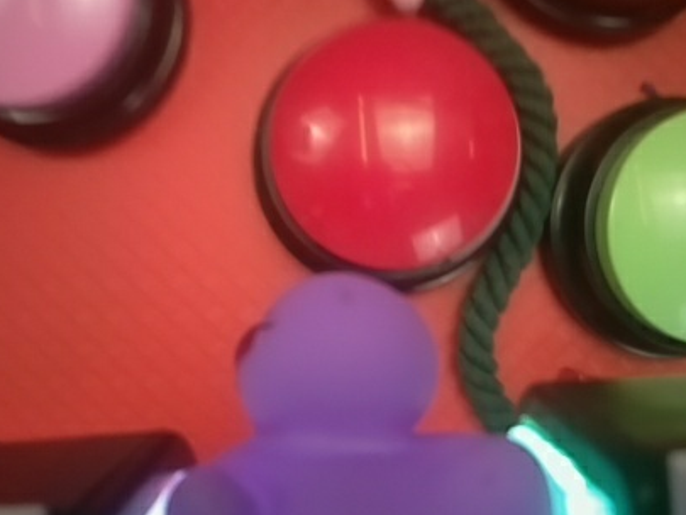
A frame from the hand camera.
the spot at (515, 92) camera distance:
18.1 cm.
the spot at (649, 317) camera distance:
16.2 cm.
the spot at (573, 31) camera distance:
19.1 cm.
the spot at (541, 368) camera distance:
19.2 cm.
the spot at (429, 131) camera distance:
15.4 cm.
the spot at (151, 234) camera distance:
19.3 cm.
